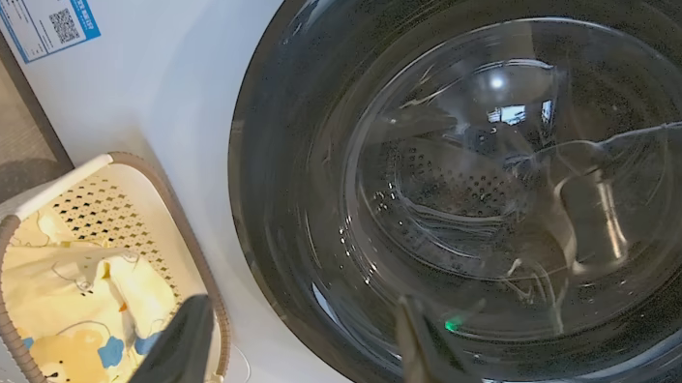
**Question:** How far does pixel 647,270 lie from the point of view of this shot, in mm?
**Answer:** Around 420 mm.

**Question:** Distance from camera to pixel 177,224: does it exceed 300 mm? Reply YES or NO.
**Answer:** YES.

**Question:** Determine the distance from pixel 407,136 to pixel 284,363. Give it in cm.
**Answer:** Around 33.4 cm.

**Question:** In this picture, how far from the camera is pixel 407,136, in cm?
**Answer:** Around 43.3 cm.

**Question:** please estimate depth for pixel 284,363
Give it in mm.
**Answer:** Around 589 mm.

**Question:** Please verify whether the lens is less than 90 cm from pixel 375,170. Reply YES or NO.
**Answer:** YES.

